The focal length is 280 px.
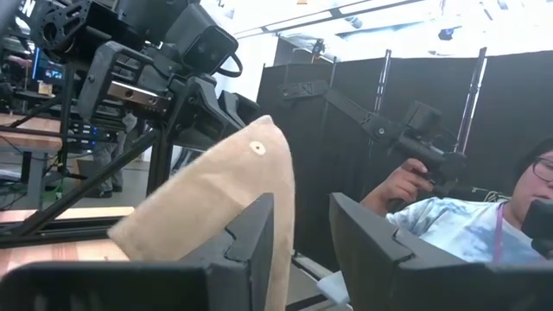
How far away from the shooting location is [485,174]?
143.5 centimetres

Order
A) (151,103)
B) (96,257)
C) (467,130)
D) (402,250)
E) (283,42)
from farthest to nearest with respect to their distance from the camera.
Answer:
(283,42)
(467,130)
(96,257)
(151,103)
(402,250)

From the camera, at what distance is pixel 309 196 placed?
2360mm

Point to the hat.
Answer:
[217,217]

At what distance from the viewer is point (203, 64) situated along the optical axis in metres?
0.266

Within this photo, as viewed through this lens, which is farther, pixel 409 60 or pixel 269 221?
pixel 409 60

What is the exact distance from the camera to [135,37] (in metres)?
0.280

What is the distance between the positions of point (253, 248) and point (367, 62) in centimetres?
214.1

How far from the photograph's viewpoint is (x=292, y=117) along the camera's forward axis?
2.520 metres

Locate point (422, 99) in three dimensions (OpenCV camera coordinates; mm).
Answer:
(871, -354, 1685)

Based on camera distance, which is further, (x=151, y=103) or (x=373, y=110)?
(x=373, y=110)

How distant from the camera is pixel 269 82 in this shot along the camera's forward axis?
279.7 cm

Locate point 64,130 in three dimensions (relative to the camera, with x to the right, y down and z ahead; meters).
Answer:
(-1.337, -0.176, 1.729)

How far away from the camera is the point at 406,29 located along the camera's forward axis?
332.2 centimetres

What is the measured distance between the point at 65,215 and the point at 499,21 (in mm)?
3605

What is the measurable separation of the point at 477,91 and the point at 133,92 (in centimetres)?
177.8

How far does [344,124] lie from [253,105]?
1.860m

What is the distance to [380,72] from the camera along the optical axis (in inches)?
74.84
